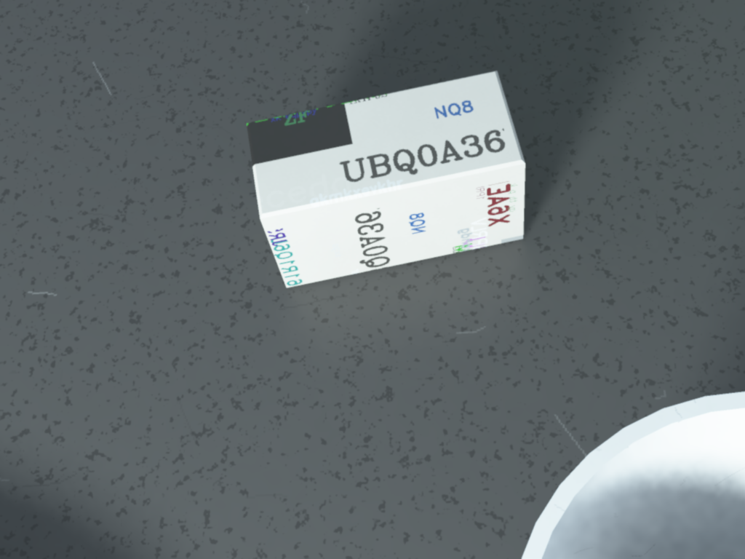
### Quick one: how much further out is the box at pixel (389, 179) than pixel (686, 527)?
0.055 m.

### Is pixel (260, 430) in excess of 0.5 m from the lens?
No.

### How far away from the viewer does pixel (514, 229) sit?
0.301 m.

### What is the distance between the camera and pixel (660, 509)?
0.209 m.

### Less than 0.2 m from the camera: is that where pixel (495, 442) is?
No.

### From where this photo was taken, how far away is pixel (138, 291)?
0.313 m.

